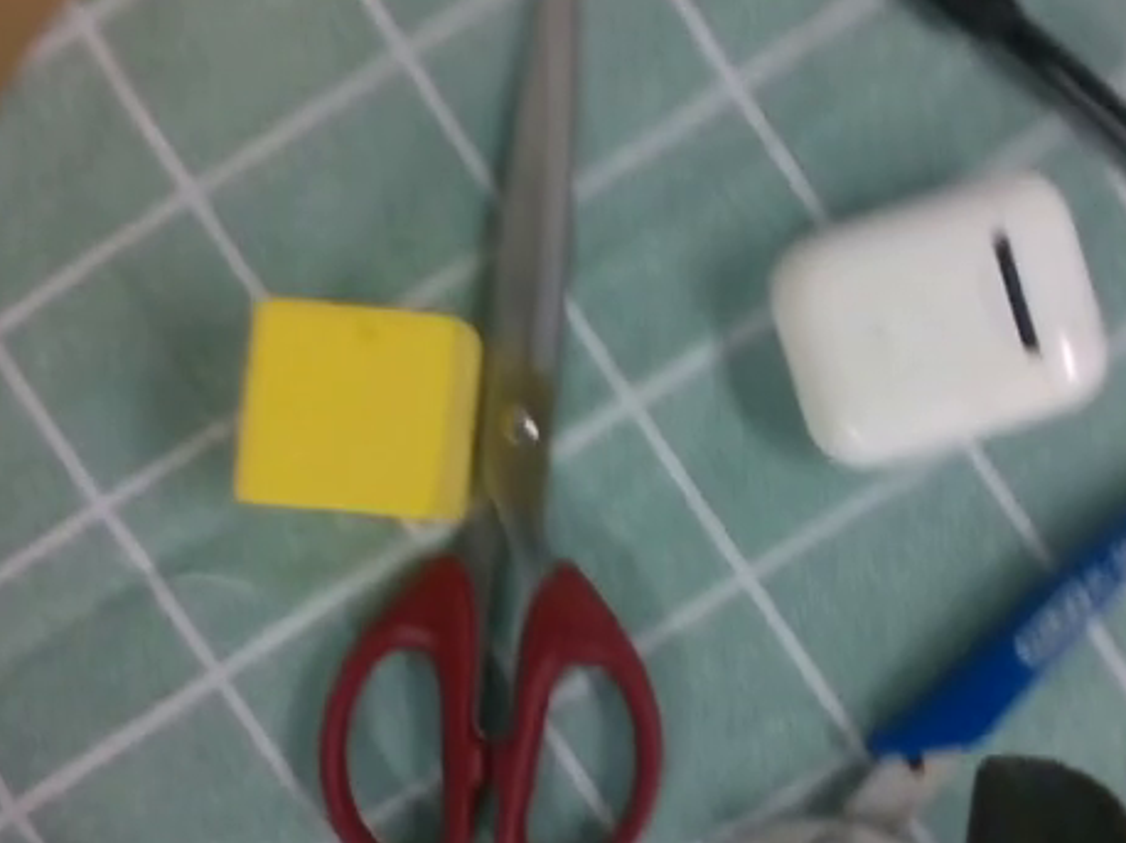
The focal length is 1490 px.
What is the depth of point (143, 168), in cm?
28.7
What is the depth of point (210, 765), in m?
0.291
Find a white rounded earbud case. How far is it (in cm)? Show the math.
Position in the image: (937, 320)
Opposite edges: (790, 372), (1089, 273)
Size in pixels = √((1089 − 790)² + (372 − 273)²) = 315 px
Actual size ≈ 5.1 cm
Distance = focal length × actual size / size in pixels = 1490 × 5.1 / 315 = 24.1 cm
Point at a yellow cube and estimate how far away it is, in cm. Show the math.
Position in the image: (360, 411)
Opposite edges: (243, 398), (475, 422)
Size in pixels = √((475 − 243)² + (422 − 398)²) = 233 px
Actual size ≈ 3.9 cm
Distance = focal length × actual size / size in pixels = 1490 × 3.9 / 233 = 24.9 cm
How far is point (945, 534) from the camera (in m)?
0.278
